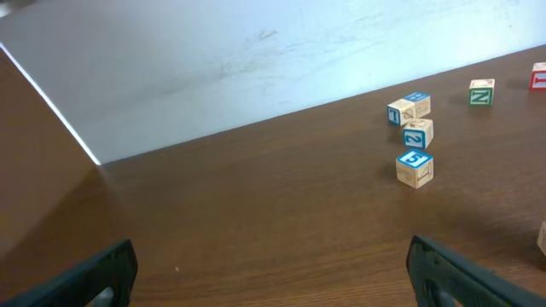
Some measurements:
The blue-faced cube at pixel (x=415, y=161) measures 4 cm across.
